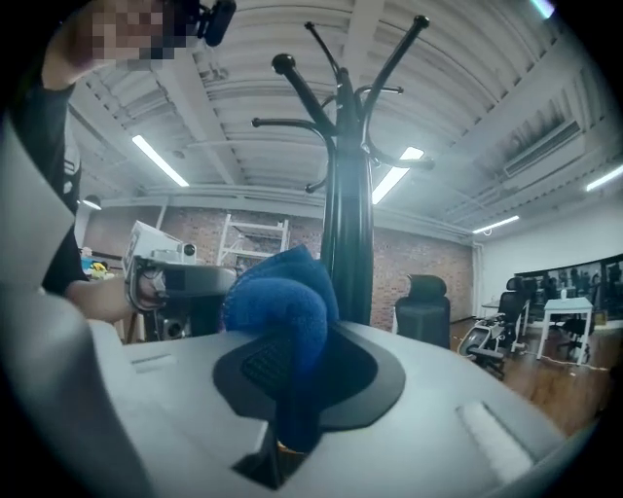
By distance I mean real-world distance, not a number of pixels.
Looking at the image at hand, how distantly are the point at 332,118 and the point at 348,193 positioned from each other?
1753 millimetres

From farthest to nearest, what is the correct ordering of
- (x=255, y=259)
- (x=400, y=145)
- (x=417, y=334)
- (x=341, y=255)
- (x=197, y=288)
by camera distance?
(x=255, y=259) > (x=400, y=145) > (x=417, y=334) > (x=341, y=255) > (x=197, y=288)

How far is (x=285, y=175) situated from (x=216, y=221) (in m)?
1.665

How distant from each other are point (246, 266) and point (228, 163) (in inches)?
70.35

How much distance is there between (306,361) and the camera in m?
0.078

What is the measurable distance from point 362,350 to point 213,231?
10.738 ft

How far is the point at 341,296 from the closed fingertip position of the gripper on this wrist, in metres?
0.045

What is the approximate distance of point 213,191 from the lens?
2.449 metres

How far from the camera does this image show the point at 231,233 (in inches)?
104.70

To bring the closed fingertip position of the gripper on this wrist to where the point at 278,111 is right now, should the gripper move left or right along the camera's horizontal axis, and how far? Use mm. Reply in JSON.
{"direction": "left", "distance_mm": 399}

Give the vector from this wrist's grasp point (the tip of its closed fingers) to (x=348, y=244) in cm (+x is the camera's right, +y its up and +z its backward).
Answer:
(4.2, 5.5, -3.7)

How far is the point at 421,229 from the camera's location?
315.9 cm

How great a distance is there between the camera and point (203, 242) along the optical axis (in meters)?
2.541

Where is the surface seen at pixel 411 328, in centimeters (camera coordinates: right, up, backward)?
(58.1, -48.7, -71.6)

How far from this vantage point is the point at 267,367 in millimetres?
67

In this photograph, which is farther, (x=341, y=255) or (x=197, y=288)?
(x=341, y=255)

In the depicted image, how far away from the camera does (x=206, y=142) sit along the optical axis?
1.342 meters

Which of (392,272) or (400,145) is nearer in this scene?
(400,145)

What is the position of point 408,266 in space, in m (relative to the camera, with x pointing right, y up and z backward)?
(2.149, -0.467, -2.995)

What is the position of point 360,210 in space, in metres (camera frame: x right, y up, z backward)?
(0.049, 0.037, -0.148)

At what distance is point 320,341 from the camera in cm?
8.1

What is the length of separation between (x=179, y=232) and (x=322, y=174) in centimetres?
312.9

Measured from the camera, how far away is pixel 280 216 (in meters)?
2.886

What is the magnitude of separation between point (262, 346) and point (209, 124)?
7.592ft

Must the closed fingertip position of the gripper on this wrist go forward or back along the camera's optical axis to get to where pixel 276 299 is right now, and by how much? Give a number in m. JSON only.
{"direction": "back", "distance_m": 0.021}

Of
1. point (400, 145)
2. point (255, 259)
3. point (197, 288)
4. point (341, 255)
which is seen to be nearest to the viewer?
point (197, 288)
